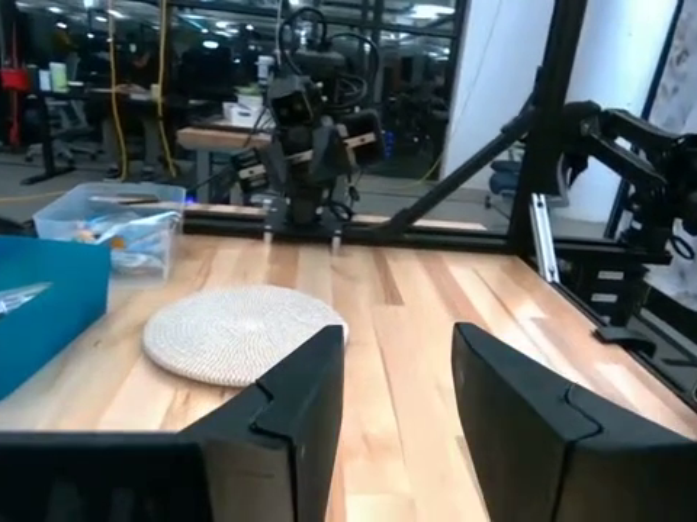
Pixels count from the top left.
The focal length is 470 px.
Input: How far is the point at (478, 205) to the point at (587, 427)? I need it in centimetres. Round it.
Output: As the crow flies, the point at (478, 205) to the point at (587, 427) is 405 centimetres.
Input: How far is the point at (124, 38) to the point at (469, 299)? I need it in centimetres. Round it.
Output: As the crow flies, the point at (124, 38) to the point at (469, 299) is 389 centimetres.
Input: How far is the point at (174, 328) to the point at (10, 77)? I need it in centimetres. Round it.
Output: As the crow flies, the point at (174, 328) to the point at (10, 77) is 428 centimetres.
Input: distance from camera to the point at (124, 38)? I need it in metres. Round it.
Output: The point at (124, 38) lies at roughly 3.57 metres from the camera.
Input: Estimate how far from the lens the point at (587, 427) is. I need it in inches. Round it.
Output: From the viewpoint of this photo, the point at (587, 427) is 2 inches away.
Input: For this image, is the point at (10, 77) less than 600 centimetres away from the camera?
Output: yes
